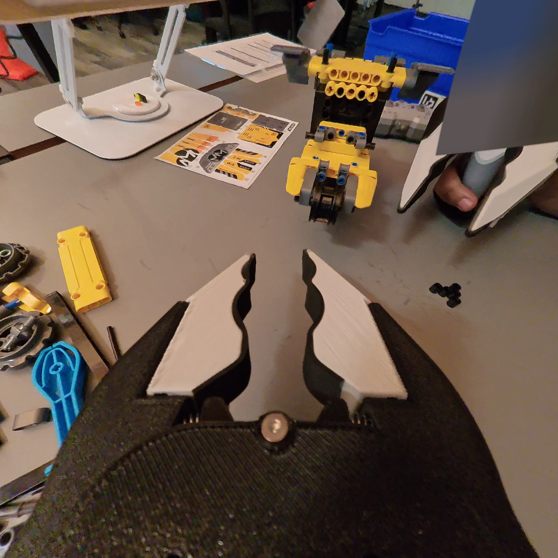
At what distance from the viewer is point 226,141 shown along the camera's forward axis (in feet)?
1.087

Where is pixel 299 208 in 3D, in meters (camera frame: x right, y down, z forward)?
(0.024, -0.080, 0.266)

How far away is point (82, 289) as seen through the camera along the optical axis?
0.182 meters

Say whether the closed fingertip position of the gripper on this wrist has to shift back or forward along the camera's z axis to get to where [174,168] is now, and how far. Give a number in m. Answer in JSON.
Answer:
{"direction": "forward", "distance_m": 0.135}

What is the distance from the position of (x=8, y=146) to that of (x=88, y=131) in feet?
0.287

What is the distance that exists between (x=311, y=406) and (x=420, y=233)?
0.217m

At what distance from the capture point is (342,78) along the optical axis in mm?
179

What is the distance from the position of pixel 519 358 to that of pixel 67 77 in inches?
21.11

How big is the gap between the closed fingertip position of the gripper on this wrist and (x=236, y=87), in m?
0.450

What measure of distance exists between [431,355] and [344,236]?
0.437 feet

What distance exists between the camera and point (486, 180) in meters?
0.214

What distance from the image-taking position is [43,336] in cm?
15.8

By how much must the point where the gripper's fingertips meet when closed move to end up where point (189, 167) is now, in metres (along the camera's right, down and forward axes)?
(-0.111, -0.125, 0.139)

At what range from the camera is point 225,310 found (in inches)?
3.55

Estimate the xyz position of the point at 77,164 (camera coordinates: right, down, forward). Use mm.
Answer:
(-237, -135, 276)

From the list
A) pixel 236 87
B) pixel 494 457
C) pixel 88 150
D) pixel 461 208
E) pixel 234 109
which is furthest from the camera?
pixel 236 87

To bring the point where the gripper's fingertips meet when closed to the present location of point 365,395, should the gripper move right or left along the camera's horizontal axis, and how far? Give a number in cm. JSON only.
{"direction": "right", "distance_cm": 2.3}

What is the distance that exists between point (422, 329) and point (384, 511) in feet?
0.611

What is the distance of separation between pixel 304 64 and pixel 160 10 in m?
5.188

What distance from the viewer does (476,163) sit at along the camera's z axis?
212 mm

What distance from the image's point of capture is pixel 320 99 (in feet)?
0.632

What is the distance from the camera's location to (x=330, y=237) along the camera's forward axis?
24.6 cm

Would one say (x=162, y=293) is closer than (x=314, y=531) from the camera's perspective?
No

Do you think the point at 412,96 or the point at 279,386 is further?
the point at 412,96

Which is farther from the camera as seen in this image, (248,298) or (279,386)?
(279,386)

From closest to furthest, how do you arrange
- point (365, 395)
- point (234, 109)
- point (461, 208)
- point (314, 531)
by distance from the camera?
point (314, 531) < point (365, 395) < point (461, 208) < point (234, 109)

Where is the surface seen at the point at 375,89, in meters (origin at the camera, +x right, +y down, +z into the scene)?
(0.072, -0.141, 0.175)
